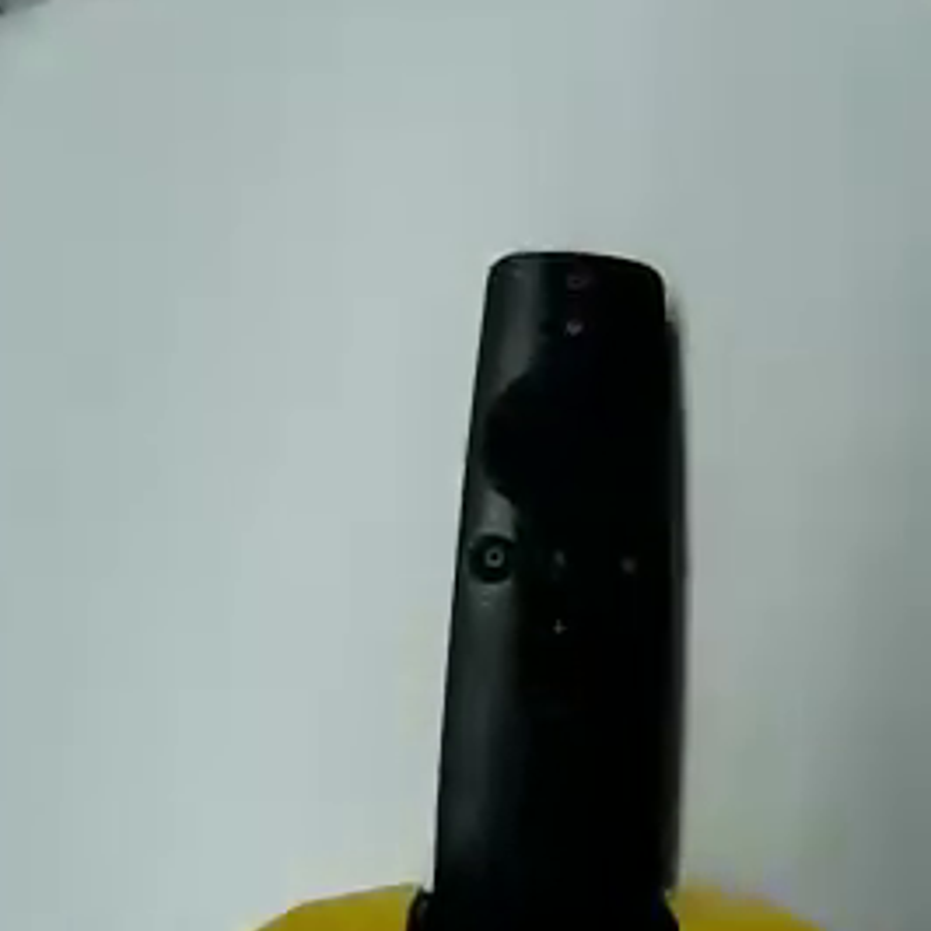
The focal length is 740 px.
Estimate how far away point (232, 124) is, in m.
0.199
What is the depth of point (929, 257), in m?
0.158
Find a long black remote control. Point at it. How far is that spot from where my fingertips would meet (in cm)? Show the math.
Where the fingertips would meet: at (533, 805), depth: about 12.4 cm
Long black remote control: at (554, 824), depth: about 10.8 cm
Ahead = object depth - fingertip depth = 10.8 - 12.4 = -1.6 cm
Right of the fingertips: about 0.4 cm
Down from the fingertips: about -0.3 cm
Straight-line distance = sqrt(ahead^2 + right^2 + down^2) = sqrt((-1.6)^2 + 0.4^2 + (-0.3)^2) = 1.7 cm
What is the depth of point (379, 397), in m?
0.161
